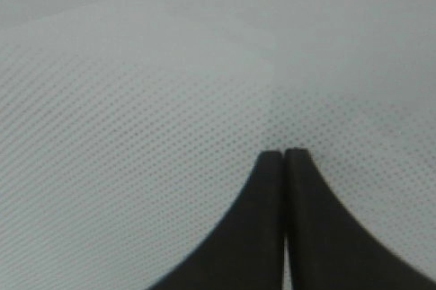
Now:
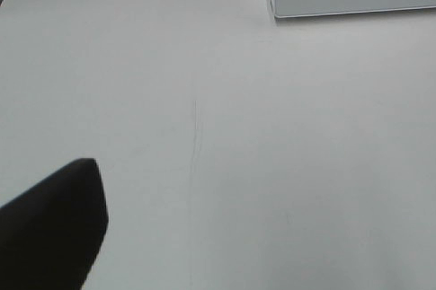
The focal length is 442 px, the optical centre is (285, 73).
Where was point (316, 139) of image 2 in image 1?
out of view
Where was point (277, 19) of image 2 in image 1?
out of view
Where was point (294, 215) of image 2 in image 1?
out of view
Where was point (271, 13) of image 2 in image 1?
out of view
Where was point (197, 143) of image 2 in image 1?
out of view
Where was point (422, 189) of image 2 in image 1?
out of view
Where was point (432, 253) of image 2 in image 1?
out of view
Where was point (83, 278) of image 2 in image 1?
on the gripper
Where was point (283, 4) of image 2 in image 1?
out of view
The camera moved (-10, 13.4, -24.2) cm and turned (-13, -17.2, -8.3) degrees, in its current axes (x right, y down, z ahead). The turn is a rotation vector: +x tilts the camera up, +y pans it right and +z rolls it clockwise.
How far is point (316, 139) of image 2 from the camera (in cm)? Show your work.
In image 1: out of view, so can't triangulate
Depth ≈ 44.0 cm
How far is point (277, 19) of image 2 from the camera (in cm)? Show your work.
In image 1: out of view, so can't triangulate
Depth ≈ 56.5 cm
